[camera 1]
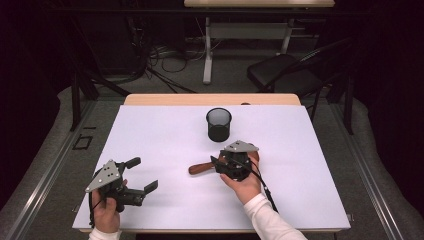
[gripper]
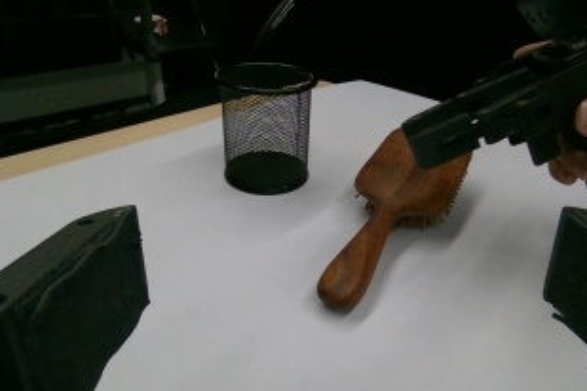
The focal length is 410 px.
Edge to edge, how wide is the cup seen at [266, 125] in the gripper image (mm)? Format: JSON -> {"result_mm": 76}
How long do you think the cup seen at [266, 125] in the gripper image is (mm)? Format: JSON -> {"result_mm": 129}
